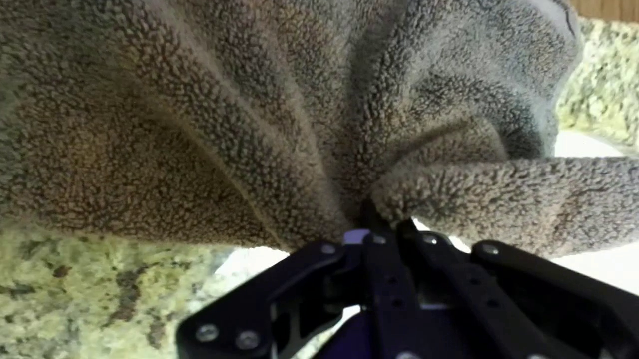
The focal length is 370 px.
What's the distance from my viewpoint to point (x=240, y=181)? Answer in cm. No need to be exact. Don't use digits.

sixteen centimetres

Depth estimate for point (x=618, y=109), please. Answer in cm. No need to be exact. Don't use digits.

thirty-one centimetres

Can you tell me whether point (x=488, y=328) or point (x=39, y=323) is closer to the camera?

point (x=488, y=328)

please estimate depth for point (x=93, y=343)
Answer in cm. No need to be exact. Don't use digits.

nineteen centimetres

